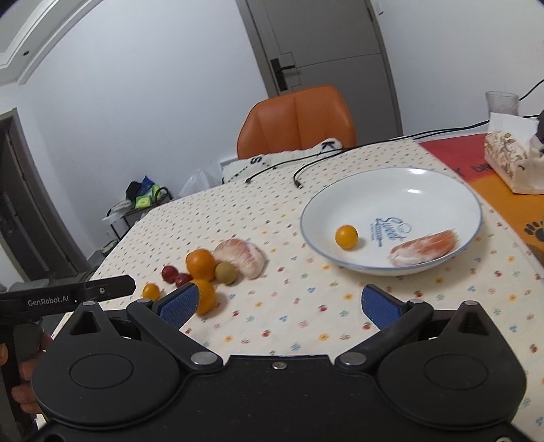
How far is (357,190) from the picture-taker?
33.9cm

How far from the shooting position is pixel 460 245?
0.604 ft

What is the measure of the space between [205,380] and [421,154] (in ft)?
1.713

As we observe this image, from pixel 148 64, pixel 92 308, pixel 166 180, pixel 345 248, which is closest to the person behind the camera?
pixel 92 308

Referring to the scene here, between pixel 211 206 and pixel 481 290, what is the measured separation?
495 mm

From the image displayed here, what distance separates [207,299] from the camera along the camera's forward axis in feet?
0.817

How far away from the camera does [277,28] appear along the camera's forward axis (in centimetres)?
131.4

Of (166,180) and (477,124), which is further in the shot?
(166,180)

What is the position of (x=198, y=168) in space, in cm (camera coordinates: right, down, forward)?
(-63.3, -43.8, 187.1)

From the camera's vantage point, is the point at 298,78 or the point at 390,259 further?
the point at 298,78

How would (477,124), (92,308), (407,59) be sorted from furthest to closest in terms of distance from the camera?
(407,59), (477,124), (92,308)

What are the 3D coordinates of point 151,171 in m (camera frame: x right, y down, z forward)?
(-1.066, -0.442, 1.886)

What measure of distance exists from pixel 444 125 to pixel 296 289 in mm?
1269

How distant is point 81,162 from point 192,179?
132.6cm

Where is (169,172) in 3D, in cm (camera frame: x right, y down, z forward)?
(-89.4, -42.6, 189.2)

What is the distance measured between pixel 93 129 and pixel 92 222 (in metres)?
1.023

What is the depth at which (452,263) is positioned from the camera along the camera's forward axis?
208 millimetres

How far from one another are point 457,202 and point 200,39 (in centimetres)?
185.2

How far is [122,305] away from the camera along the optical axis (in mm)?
312

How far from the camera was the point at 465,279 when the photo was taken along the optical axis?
187 millimetres

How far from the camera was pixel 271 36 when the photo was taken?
4.427 ft

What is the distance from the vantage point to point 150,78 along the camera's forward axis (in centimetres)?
149.5
